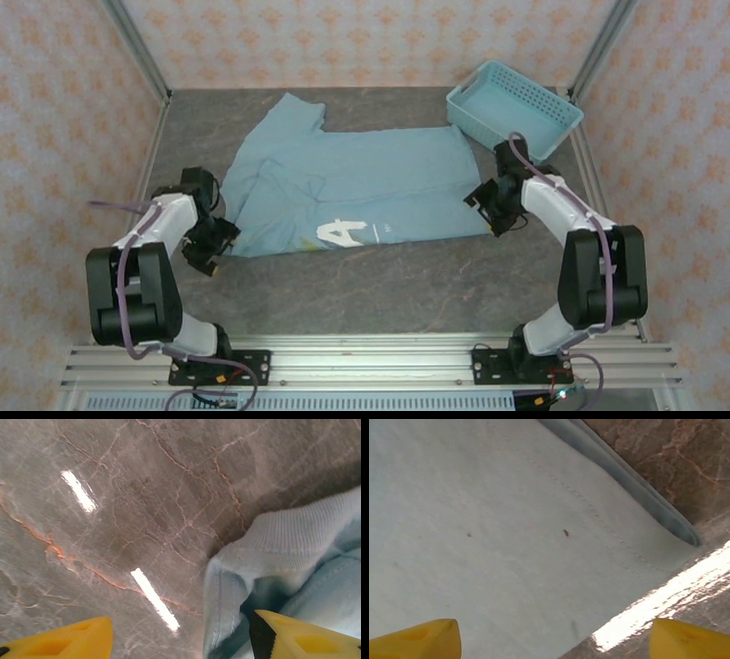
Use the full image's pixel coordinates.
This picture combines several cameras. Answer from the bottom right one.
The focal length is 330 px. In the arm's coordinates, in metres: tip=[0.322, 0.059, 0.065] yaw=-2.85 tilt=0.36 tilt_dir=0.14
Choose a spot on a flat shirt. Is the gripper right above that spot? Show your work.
Flat shirt: pixel (433, 480)
Where the gripper would land: (595, 552)
Error right in the picture ~ -0.075 m
Error up in the picture ~ 0.025 m
Picture right, in the arm's axes = (cos(yaw), sin(yaw)) = (cos(-2.85), sin(-2.85)) = (-0.958, -0.287)
Picture up, in the arm's axes = (-sin(yaw), cos(yaw)) = (0.287, -0.958)
Move = error right * picture right + error up * picture up = -0.075 * (-0.958, -0.287) + 0.025 * (0.287, -0.958) = (0.079, -0.002) m
Target = tip + move = (0.322, 0.059) + (0.079, -0.002) = (0.401, 0.057) m
Distance to move = sqrt(0.079**2 + (-0.002)**2) = 0.079 m
Lined up (within 0.02 m)? 0.079 >= 0.02, so no
